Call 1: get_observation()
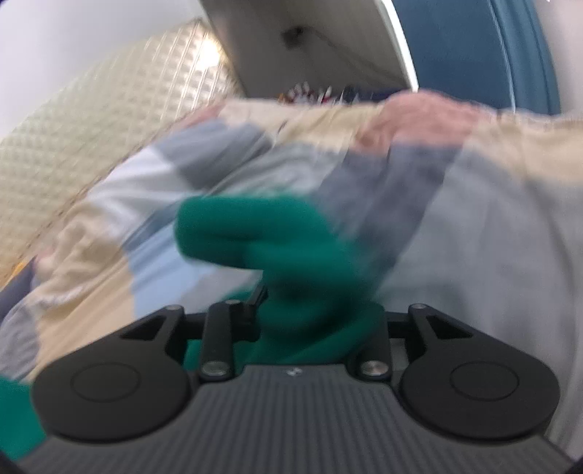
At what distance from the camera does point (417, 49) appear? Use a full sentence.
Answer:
Measured from the camera, point (417, 49) is 28.4 in away.
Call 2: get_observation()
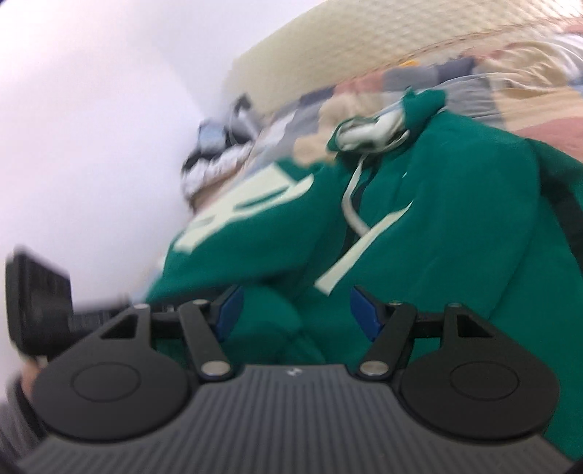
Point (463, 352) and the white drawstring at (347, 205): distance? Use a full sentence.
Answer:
The distance from point (463, 352) to the white drawstring at (347, 205) is 13.9 in.
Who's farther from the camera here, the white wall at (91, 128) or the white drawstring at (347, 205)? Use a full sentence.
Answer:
As for the white wall at (91, 128) and the white drawstring at (347, 205), the farther away is the white wall.
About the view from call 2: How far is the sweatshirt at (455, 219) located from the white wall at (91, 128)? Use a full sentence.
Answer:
Between the sweatshirt at (455, 219) and the white wall at (91, 128), the distance is 62.4 in.
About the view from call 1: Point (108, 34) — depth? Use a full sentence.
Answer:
The estimated depth of point (108, 34) from the camera is 24.8 in.
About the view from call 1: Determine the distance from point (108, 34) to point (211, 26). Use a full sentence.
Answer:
The 3D distance between point (108, 34) and point (211, 26) comes to 16.5 in.
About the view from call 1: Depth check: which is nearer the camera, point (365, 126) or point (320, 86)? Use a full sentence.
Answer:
Between point (320, 86) and point (365, 126), the nearer to the camera turns out to be point (365, 126).
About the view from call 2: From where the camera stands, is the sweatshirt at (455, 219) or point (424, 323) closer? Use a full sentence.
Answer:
Looking at the sweatshirt at (455, 219) and point (424, 323), what sits nearer the lens is point (424, 323).
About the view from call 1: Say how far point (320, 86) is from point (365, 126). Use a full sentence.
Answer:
Measured in 3D, the distance from point (320, 86) to point (365, 126) is 34.6 in.
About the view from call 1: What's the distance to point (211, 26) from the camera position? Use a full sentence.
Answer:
From where the picture was taken, point (211, 26) is about 31.4 in away.
